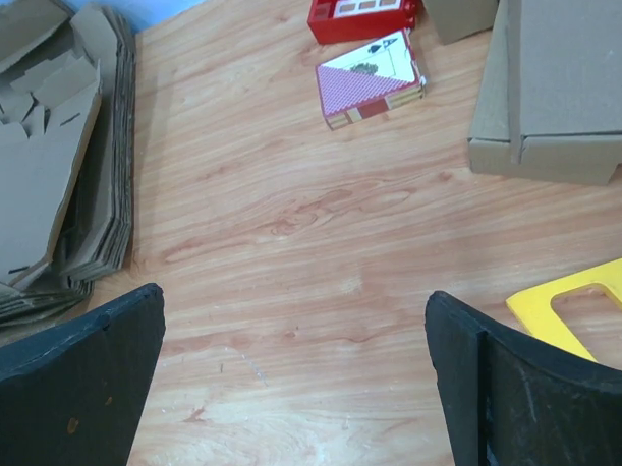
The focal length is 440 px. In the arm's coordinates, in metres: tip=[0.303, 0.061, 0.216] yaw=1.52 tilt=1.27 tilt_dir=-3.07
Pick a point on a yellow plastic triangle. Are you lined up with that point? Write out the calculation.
Yellow plastic triangle: pixel (527, 302)
Going straight down, the gripper lands at: (413, 355)
Gap right in the image ≈ 0.082 m
Gap up in the image ≈ 0.028 m
Image right, in the arm's axes = (cos(yaw), sin(yaw)) = (cos(1.52), sin(1.52)) = (0.051, 0.999)
Image up, in the arm's axes = (-sin(yaw), cos(yaw)) = (-0.999, 0.051)
Move = gap right × image right + gap up × image up = 0.082 × (0.051, 0.999) + 0.028 × (-0.999, 0.051) = (-0.024, 0.083) m
Goal = tip + move = (0.303, 0.061) + (-0.024, 0.083) = (0.279, 0.144) m
Length of the move = √((-0.024)² + 0.083²) = 0.086 m
Lined up (within 0.02 m)? 0.086 ≥ 0.02, so no
